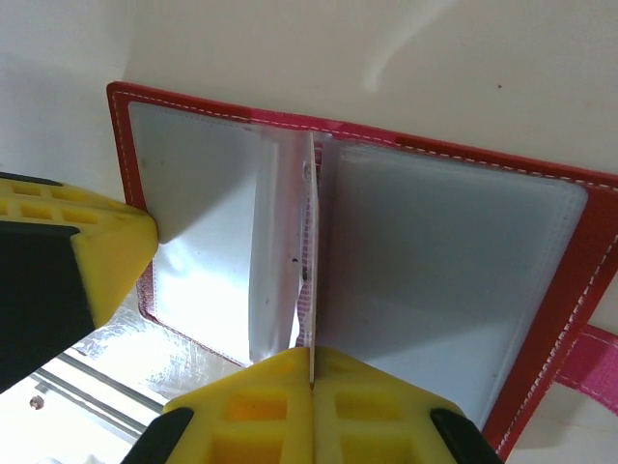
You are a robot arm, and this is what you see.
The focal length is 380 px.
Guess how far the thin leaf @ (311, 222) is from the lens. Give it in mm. 114mm or so.
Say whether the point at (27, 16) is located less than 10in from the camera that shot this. yep
